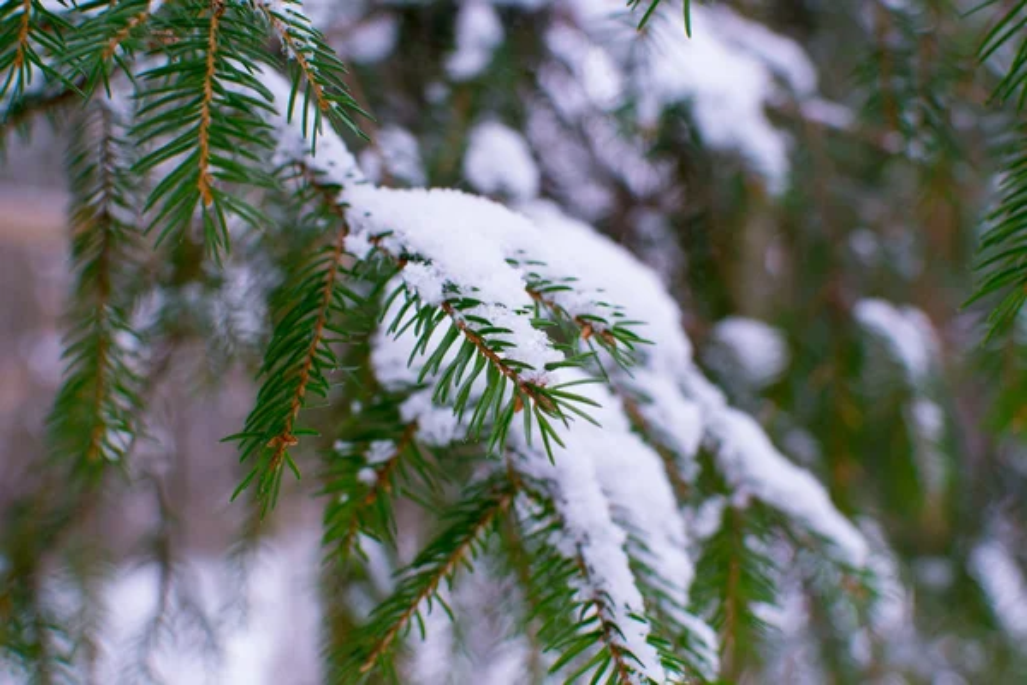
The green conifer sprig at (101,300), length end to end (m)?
0.171
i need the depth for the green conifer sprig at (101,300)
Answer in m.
0.376
